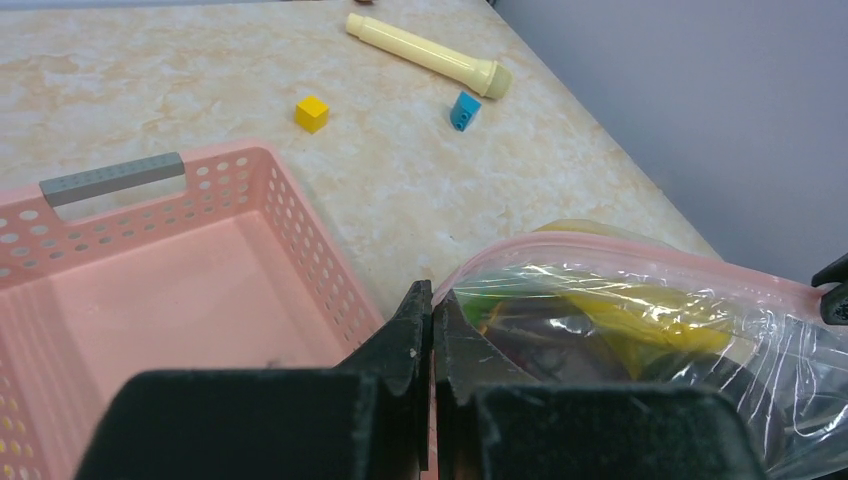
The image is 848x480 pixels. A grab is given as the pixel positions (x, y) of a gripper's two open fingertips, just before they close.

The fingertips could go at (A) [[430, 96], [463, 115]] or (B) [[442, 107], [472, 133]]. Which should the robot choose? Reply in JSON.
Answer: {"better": "B", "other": "finger_hits_object"}

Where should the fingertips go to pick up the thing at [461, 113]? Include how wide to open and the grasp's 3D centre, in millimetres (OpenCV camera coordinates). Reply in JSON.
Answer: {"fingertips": [[443, 108], [477, 127]], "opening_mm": 50, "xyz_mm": [38, -157, 559]}

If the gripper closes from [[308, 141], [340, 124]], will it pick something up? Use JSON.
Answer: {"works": false, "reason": "slips"}

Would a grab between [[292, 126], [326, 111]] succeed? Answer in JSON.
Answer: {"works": true}

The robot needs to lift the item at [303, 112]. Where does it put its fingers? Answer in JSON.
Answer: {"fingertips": [[289, 103], [333, 135]]}

